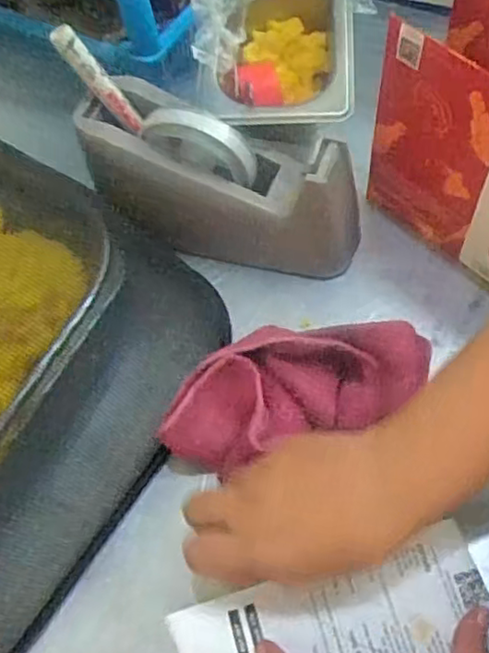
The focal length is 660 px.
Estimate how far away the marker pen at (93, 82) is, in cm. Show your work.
Edges: (55, 27), (138, 135)
Physical size parallel to the image plane ≈ 9.1 cm
Size in pixels = √((138 − 55)² + (135 − 27)²) = 136 px
Distance = focal length × physical size ÷ size in pixels = 660 × 9.1 ÷ 136 = 44.2 cm
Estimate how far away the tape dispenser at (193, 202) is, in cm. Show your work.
Edges: (77, 135), (360, 223)
Physical size parallel to the image plane ≈ 21.5 cm
Size in pixels = √((360 − 77)² + (223 − 135)²) = 296 px
Distance = focal length × physical size ÷ size in pixels = 660 × 21.5 ÷ 296 = 47.9 cm
